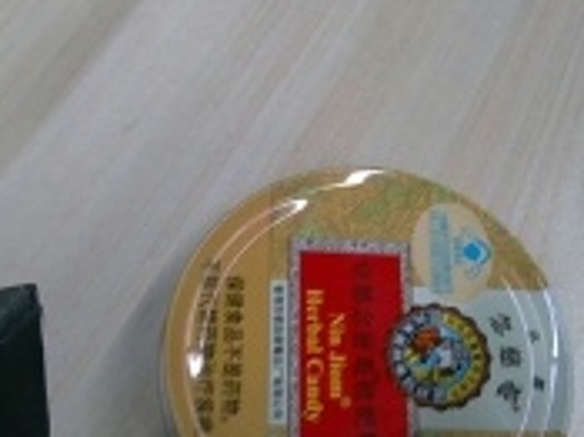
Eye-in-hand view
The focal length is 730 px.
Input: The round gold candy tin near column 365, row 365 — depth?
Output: 12.1 cm
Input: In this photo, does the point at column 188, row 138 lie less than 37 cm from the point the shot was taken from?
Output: yes
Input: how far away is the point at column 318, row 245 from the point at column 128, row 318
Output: 4.3 cm
